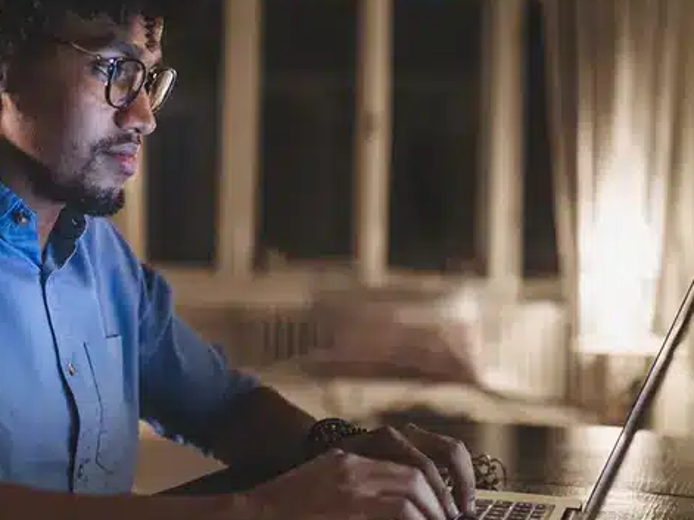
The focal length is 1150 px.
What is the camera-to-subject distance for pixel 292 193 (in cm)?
473

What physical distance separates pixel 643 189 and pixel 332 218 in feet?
4.29

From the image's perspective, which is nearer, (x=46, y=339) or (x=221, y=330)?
(x=46, y=339)

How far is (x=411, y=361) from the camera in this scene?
13.2ft

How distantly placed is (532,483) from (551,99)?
3.01 m

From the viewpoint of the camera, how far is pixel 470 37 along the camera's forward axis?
4632 millimetres

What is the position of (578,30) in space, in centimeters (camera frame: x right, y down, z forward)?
(82, -81, 414)

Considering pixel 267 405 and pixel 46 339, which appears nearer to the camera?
pixel 46 339

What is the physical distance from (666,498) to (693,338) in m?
2.83

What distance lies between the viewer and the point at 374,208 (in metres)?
4.41

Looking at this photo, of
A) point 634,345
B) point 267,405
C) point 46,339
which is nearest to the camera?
point 46,339

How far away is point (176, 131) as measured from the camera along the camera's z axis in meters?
4.69

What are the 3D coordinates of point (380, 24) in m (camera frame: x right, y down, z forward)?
(0.13, -0.90, 4.41)

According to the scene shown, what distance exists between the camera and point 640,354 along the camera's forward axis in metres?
3.96

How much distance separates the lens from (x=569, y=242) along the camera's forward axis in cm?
416

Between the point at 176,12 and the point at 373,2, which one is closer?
the point at 176,12

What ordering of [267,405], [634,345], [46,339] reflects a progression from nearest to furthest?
[46,339] < [267,405] < [634,345]

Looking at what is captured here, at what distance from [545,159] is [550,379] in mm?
842

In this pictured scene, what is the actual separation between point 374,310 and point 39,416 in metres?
2.95

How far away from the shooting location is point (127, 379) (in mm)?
1427

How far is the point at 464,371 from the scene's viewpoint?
4074mm

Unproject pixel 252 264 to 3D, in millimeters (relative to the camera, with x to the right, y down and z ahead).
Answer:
(-362, 17, 4416)

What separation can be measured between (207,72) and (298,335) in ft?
3.96
